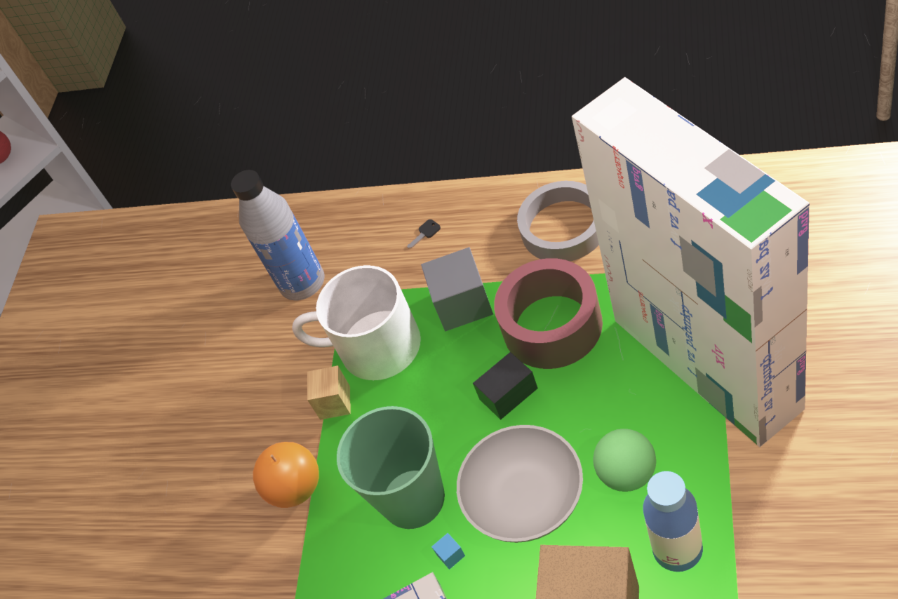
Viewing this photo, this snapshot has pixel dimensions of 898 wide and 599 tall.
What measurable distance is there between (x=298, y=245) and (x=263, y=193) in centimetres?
7.9

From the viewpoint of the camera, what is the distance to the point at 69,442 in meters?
1.245

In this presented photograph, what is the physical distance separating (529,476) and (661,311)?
201 mm

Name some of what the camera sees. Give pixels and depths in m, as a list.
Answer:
- mug (360,313): 1.237 m
- cube (457,289): 1.172 m

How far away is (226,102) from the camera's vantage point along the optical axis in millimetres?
2975

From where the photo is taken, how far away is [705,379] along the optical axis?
3.476 feet

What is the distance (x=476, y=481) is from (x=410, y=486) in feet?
0.331

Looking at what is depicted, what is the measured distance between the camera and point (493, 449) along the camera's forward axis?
109.6 centimetres

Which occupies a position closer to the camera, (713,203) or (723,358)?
(713,203)

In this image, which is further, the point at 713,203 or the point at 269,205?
the point at 269,205

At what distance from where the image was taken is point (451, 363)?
1.187 meters

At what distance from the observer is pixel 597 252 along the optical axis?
122.7 centimetres

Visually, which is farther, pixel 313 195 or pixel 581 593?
pixel 313 195

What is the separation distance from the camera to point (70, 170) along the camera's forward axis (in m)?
2.731

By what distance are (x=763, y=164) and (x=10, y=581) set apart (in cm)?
89.6

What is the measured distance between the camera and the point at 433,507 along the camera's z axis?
3.513 ft

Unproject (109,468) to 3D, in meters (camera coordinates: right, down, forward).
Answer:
(-0.358, 0.178, 1.214)

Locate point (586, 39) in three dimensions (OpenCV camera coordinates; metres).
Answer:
(0.333, -0.631, 2.797)
